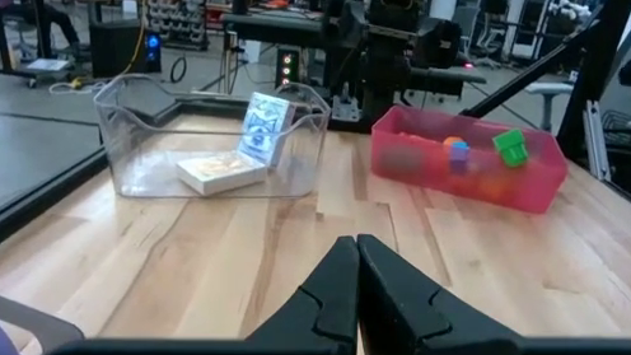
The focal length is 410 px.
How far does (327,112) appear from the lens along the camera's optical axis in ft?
1.59

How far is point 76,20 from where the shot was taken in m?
4.44

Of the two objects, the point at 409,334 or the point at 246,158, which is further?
the point at 246,158

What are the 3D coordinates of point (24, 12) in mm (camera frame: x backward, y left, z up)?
(-3753, 2649, 1507)

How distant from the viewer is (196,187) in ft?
1.53

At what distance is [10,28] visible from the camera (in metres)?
4.03

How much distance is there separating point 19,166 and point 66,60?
209.0 centimetres

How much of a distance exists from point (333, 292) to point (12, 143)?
3.28 m

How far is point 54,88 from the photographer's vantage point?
3.79m

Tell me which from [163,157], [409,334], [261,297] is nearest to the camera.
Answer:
[409,334]

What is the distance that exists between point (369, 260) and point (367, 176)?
49.9 centimetres

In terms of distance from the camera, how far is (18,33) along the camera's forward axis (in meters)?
4.00

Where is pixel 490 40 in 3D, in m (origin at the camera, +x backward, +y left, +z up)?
(-4.381, -1.873, 1.469)

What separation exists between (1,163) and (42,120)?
78.3 cm

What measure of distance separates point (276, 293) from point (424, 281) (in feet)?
0.89

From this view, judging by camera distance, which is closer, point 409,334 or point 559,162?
point 409,334

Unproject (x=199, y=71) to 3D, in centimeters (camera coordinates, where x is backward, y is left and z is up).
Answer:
(-456.5, 128.3, 116.4)

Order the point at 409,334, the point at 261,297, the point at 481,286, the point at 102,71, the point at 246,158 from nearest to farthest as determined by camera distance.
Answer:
the point at 409,334, the point at 261,297, the point at 481,286, the point at 246,158, the point at 102,71

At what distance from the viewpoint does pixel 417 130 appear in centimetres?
71.5

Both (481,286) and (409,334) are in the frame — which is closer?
(409,334)

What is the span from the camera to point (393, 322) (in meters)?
0.07

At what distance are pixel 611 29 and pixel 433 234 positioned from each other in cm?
52.5

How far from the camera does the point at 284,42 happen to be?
124.7 cm
